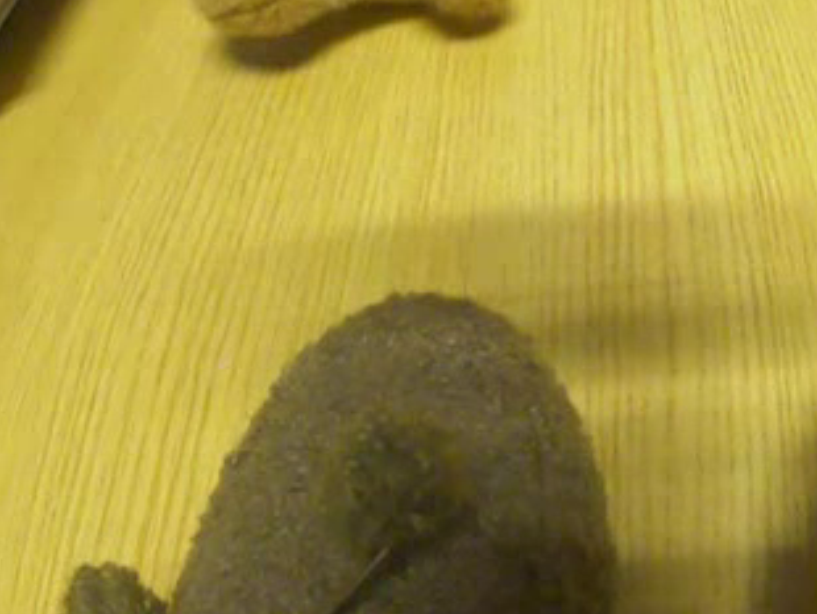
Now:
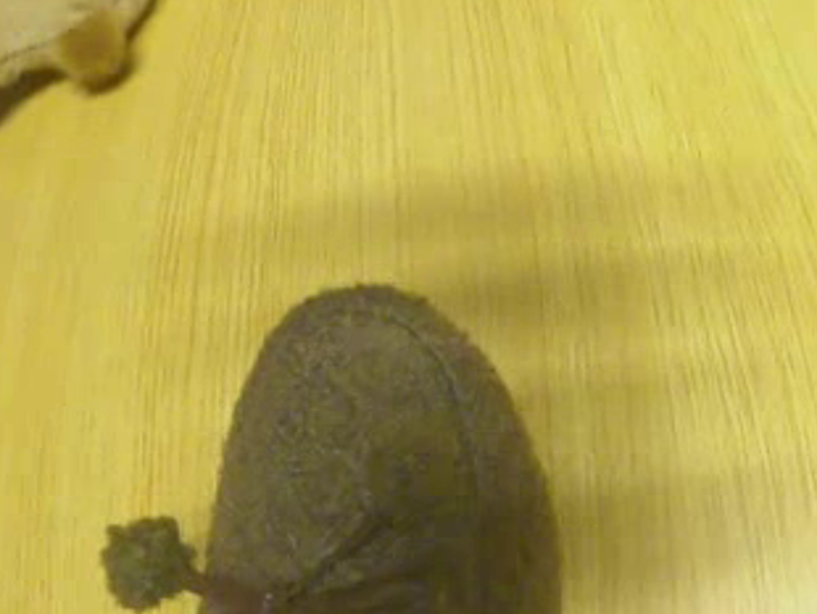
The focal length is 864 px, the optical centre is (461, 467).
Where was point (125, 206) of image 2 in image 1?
[536, 172]
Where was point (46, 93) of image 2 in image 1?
[382, 31]
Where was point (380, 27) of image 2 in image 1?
out of view
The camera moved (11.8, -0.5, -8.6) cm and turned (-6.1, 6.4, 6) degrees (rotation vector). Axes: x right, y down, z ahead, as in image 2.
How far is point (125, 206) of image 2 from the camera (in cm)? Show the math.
Match in image 1: (536, 172)
Lens distortion: too large to triangulate
Depth by eye ~ 31.2 cm
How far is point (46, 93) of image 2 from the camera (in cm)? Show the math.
Match in image 1: (382, 31)
Lens distortion: too large to triangulate
Depth by eye ~ 34.6 cm
